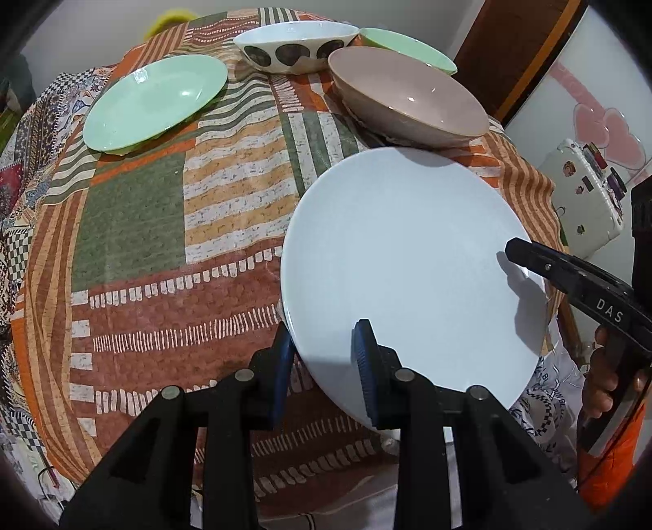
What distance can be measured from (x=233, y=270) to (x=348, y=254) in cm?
7.1

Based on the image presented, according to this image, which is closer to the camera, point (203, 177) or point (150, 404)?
point (150, 404)

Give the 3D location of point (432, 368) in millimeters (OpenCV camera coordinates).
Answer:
(61, 61, 129)

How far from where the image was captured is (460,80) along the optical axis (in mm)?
1514

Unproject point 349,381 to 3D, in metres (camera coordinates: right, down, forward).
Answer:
(0.011, 0.056, 0.110)

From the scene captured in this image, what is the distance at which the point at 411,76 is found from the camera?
0.210m

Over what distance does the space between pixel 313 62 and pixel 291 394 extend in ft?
0.947

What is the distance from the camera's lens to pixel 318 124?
178mm

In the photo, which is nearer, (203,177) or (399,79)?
(203,177)

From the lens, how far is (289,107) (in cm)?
18.1

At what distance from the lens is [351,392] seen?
0.350 ft

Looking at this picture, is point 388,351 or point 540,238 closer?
point 388,351

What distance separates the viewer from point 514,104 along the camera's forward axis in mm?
815

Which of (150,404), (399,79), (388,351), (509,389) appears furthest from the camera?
(399,79)

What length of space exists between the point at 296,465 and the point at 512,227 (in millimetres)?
235

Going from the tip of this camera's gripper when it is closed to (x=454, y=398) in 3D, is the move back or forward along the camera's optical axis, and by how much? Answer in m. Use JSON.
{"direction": "back", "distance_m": 0.061}

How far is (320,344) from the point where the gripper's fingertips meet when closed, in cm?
1.6

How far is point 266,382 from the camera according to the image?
0.079m

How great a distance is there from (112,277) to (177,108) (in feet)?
0.615

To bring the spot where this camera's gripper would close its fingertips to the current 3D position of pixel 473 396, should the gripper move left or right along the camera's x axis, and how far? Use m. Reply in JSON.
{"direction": "right", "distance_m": 0.049}

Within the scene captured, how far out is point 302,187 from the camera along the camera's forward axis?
0.163 meters

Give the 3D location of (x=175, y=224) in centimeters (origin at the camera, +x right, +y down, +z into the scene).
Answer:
(-10.8, -2.8, 15.3)

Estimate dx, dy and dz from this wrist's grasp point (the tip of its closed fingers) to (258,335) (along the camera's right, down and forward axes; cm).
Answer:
(-3.9, 0.6, 0.5)

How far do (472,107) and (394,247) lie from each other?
19.0cm

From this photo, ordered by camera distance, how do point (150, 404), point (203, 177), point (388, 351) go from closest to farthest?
point (150, 404) → point (388, 351) → point (203, 177)

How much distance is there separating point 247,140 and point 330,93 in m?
0.103

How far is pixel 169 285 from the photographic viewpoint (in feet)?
0.458
